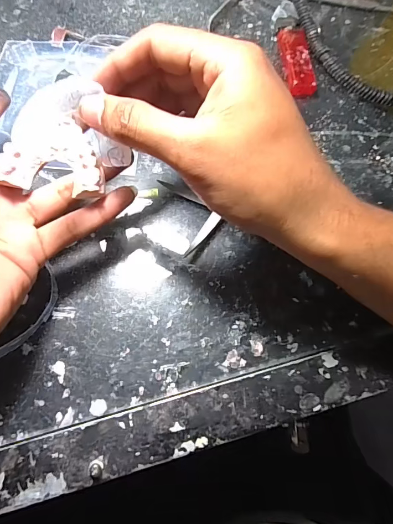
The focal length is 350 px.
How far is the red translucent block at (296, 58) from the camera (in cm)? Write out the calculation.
Edge pixels: (287, 27), (304, 98)
Actual span: about 6.4 cm
Apparent span = sqrt((304 - 287)^2 + (98 - 27)^2) = 73 px
Depth = focal length * actual span / apparent span = 350 * 6.4 / 73 = 30.7 cm
